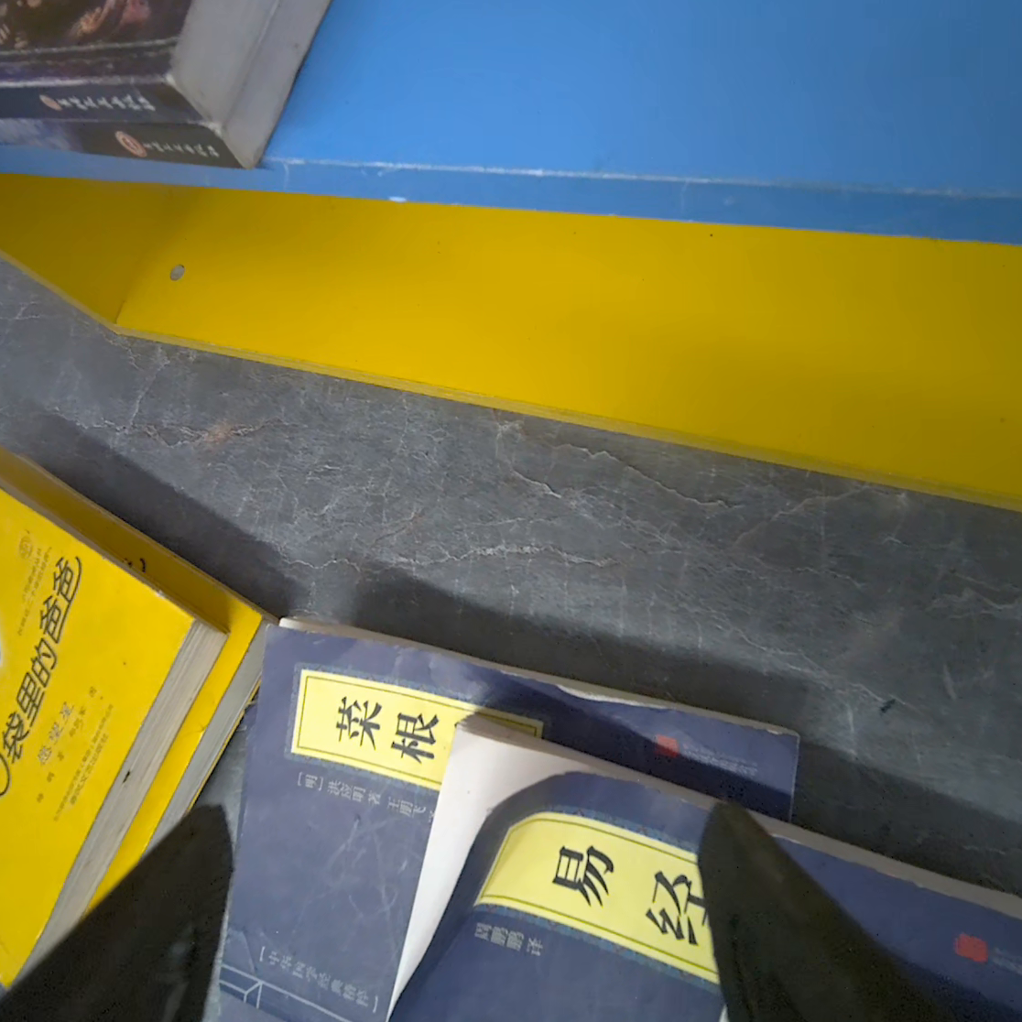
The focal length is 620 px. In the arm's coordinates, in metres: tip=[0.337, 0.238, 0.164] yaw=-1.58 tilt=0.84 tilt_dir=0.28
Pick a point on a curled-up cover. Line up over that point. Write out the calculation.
Curled-up cover: pixel (621, 910)
Where the gripper would land: (556, 781)
Gap right in the picture ≈ 0.013 m
Gap up in the picture ≈ -0.034 m
Picture right, in the arm's axes = (cos(yaw), sin(yaw)) = (cos(-1.58), sin(-1.58)) = (-0.009, -1.000)
Picture up, in the arm's axes = (-sin(yaw), cos(yaw)) = (1.000, -0.009)
Move = gap right × picture right + gap up × picture up = 0.013 × (-0.009, -1.000) + (-0.034) × (1.000, -0.009) = (-0.034, -0.013) m
Goal = tip + move = (0.337, 0.238) + (-0.034, -0.013) = (0.303, 0.225) m
Distance to move = √((-0.034)² + (-0.013)²) = 0.036 m
Lined up to begin with (within 0.02 m)? 0.036 ≥ 0.02, so no
